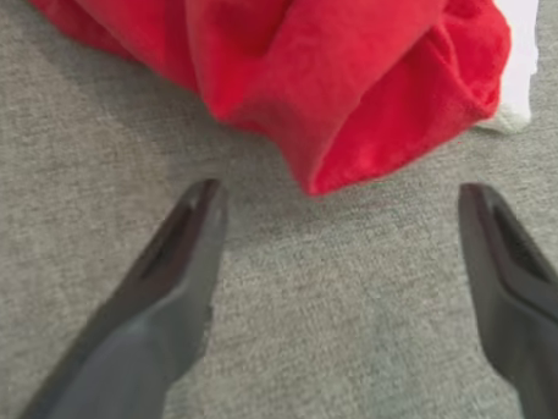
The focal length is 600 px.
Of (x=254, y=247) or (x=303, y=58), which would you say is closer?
(x=303, y=58)

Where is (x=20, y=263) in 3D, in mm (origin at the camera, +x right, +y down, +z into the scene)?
(-50, 10, 121)

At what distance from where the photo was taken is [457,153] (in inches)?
6.42

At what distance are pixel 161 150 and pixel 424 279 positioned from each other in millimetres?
67

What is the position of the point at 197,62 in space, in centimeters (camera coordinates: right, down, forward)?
(-1.3, -2.4, 9.6)

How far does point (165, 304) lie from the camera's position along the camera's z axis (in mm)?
84

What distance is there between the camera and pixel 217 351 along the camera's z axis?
11.9 cm

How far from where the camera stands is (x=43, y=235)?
0.125m

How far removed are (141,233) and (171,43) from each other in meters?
0.040

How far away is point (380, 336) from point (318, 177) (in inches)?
1.61

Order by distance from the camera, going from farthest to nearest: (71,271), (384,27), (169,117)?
(169,117) > (71,271) > (384,27)

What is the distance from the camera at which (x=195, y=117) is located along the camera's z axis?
0.144m

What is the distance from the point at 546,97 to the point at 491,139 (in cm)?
3.7

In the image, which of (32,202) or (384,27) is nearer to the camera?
(384,27)

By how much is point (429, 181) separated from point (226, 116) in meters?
0.073

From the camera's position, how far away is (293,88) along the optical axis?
9.1 centimetres

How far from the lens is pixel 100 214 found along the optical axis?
0.422 ft

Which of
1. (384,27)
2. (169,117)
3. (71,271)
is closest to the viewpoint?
(384,27)

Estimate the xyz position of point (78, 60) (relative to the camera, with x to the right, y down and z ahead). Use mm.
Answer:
(-48, -36, 146)

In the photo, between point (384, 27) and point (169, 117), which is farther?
point (169, 117)

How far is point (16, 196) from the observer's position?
5.02 inches

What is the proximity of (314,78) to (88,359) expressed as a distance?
4.9 cm

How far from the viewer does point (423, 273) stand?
140 millimetres
